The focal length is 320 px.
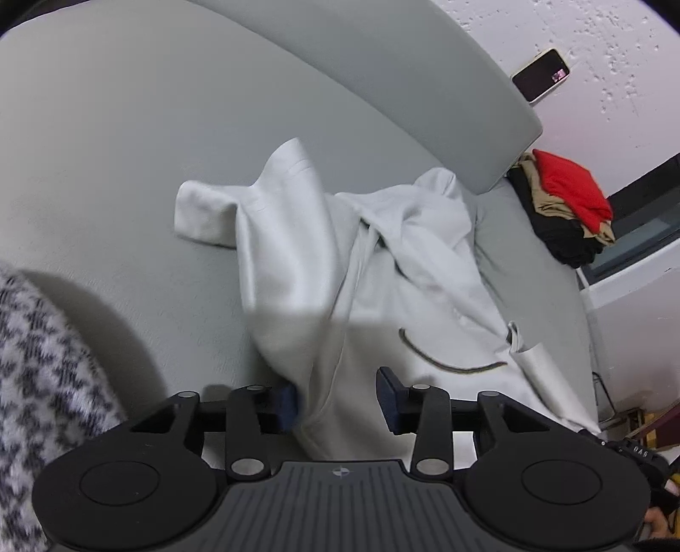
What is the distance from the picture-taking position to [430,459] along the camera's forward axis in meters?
0.062

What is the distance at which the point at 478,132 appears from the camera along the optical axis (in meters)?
0.492

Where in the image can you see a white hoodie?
(298, 255)

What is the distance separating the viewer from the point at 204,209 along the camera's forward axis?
0.530 ft

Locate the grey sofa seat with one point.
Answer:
(106, 170)

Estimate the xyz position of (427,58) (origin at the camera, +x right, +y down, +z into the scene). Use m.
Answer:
(0.144, -0.409, 0.414)

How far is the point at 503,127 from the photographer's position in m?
0.483

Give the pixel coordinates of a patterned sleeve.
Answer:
(38, 382)

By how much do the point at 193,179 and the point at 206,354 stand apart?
117mm

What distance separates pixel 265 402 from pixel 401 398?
0.046 m

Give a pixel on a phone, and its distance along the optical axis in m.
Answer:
(542, 74), 0.441 m

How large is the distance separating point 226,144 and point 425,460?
0.256 m

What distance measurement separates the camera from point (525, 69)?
17.58 inches

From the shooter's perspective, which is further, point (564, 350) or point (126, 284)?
point (564, 350)

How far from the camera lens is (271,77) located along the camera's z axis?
1.052ft

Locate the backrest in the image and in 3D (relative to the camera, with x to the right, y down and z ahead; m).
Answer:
(383, 85), at (0.067, -0.358, 0.445)

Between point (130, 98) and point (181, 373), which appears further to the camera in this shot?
point (130, 98)

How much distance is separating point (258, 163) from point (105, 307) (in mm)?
174

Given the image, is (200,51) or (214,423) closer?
(214,423)

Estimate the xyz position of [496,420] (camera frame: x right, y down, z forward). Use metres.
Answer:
(0.043, 0.035, 0.076)

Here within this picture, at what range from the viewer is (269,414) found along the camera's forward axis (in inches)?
3.51

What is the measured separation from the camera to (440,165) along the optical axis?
513 mm
